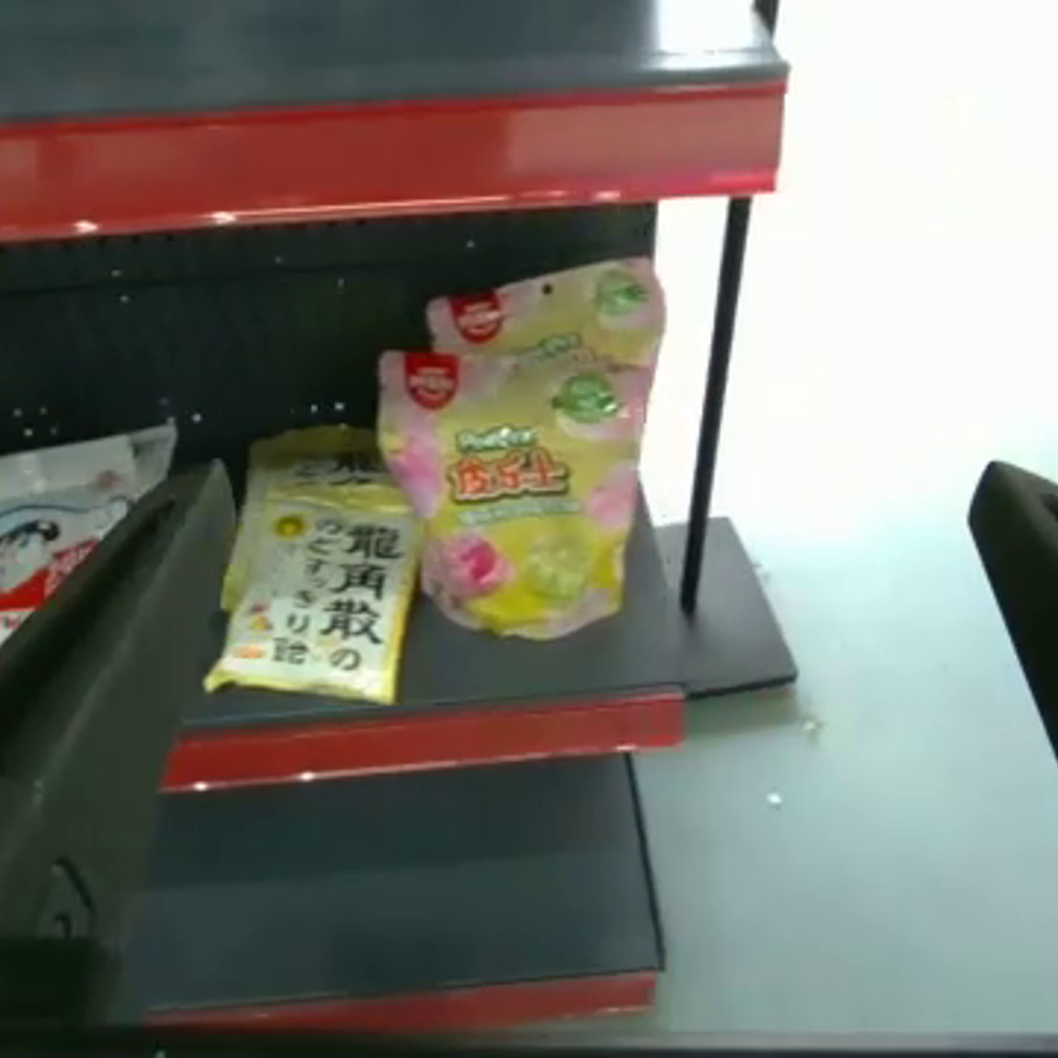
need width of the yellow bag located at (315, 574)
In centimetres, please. 12 centimetres
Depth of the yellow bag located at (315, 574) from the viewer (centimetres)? 71 centimetres
